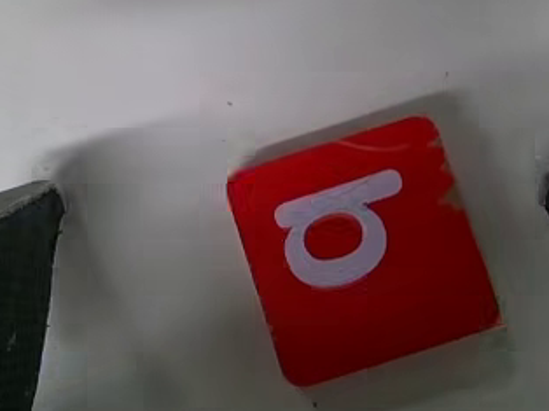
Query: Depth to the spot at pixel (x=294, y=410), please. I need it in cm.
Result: 11.1 cm
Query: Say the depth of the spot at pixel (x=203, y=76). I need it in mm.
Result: 116 mm
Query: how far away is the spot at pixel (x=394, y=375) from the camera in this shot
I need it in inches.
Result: 4.4 in
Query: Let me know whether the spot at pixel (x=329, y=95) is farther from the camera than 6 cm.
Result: yes
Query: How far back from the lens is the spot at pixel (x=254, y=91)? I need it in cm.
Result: 11.6 cm
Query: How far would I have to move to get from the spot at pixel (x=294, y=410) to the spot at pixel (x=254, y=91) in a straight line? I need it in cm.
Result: 5.2 cm
